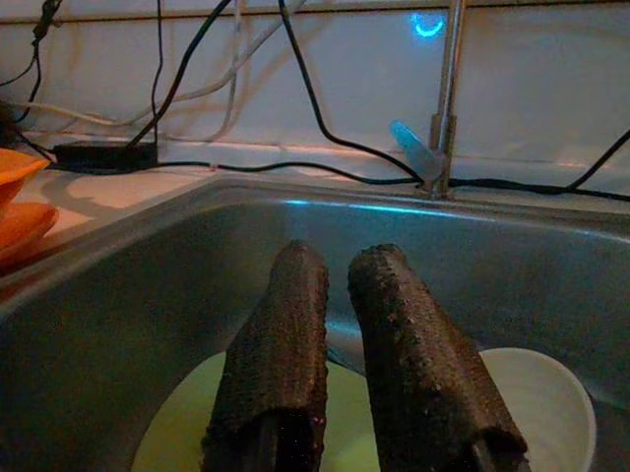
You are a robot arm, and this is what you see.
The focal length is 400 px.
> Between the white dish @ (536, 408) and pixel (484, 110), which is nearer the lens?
white dish @ (536, 408)
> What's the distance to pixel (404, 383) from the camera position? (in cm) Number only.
6.3
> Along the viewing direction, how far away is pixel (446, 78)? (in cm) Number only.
39.5
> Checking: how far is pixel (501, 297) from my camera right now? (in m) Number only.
0.398
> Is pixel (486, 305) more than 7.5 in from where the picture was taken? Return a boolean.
true
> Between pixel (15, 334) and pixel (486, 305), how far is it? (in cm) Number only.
39.2
